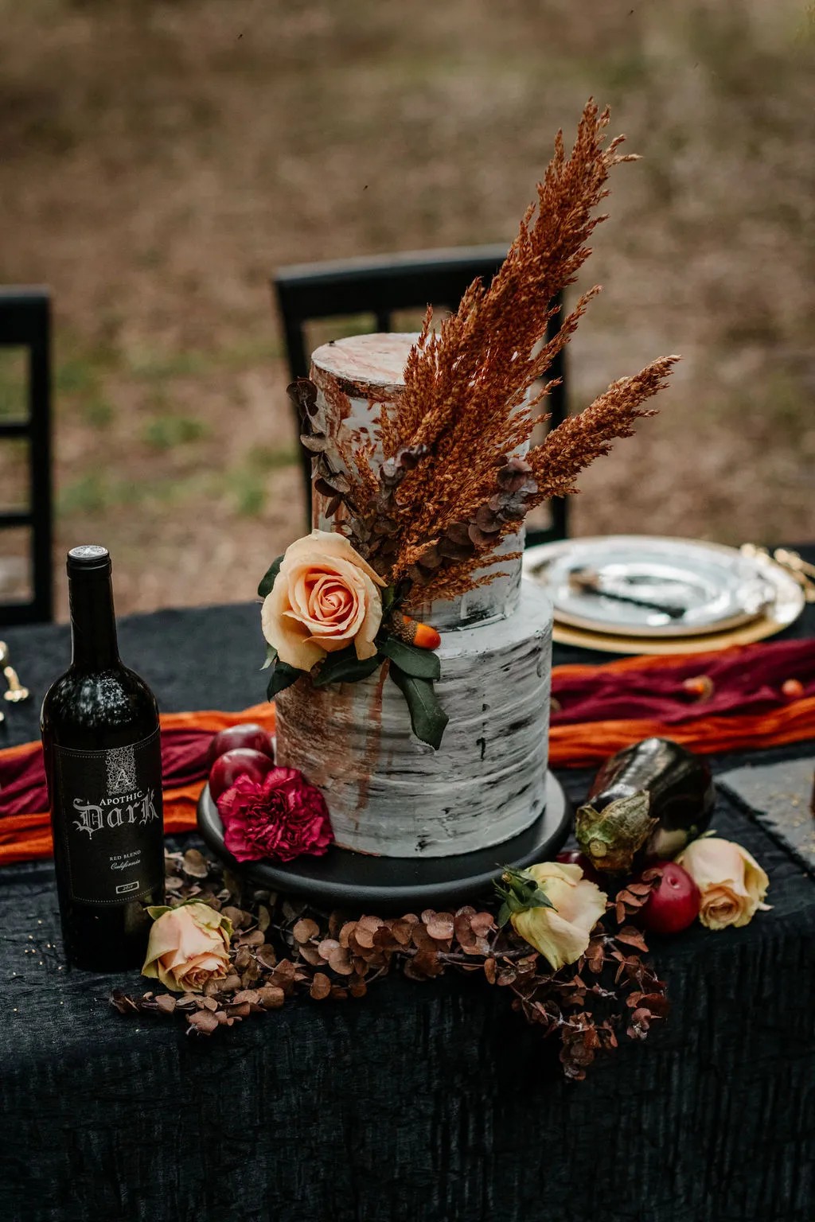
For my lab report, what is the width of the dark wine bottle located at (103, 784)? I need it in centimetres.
7.5cm
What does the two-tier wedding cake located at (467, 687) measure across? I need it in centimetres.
19.6cm
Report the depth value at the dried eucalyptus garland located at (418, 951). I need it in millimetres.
1324mm
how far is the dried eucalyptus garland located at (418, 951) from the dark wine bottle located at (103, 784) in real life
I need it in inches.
9.8in
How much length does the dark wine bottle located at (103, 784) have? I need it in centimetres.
28.6cm
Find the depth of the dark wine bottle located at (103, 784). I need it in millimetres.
1278mm
